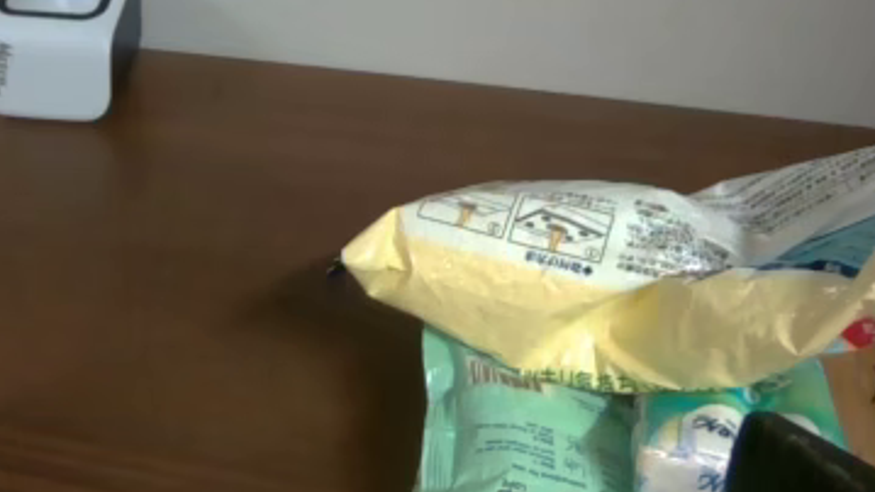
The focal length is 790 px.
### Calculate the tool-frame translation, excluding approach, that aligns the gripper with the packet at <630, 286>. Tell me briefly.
Go 9.1 centimetres to the right and 6.8 centimetres down.

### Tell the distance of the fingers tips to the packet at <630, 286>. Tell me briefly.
About 18.0 centimetres.

